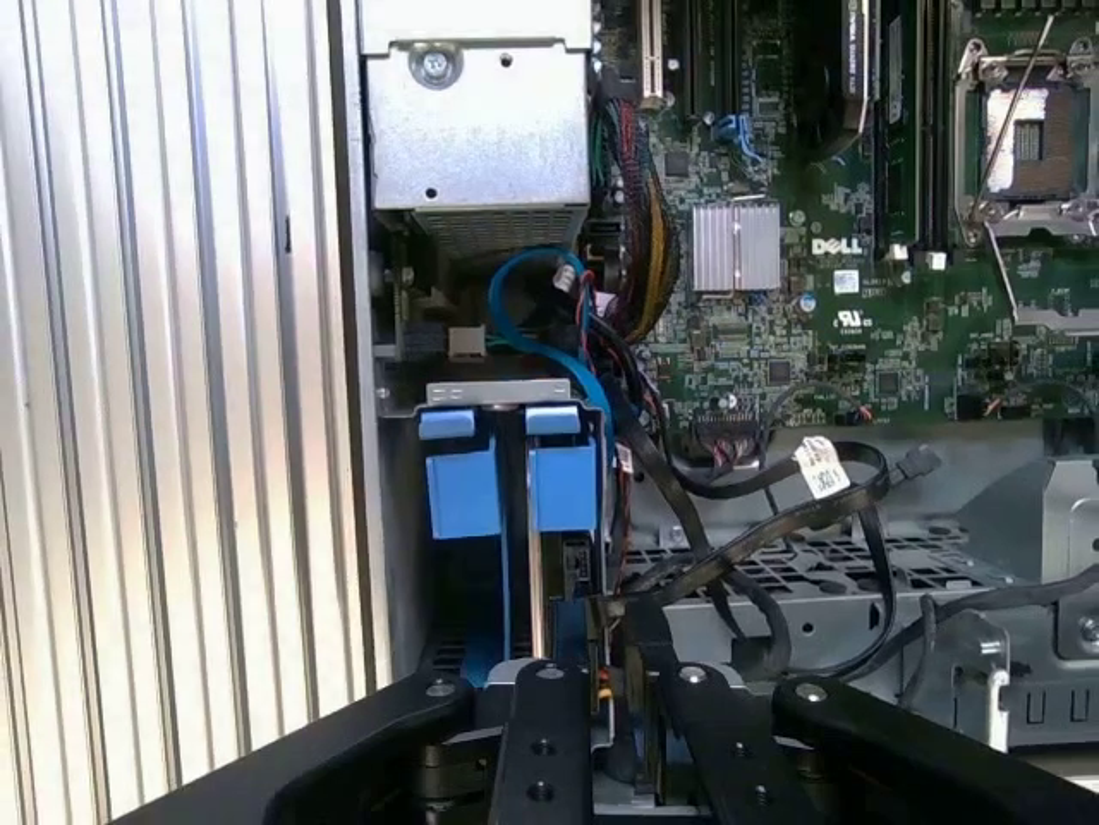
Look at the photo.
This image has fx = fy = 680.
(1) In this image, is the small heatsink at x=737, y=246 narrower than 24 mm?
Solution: nope
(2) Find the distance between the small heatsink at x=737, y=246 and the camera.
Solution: The depth is 333 mm.
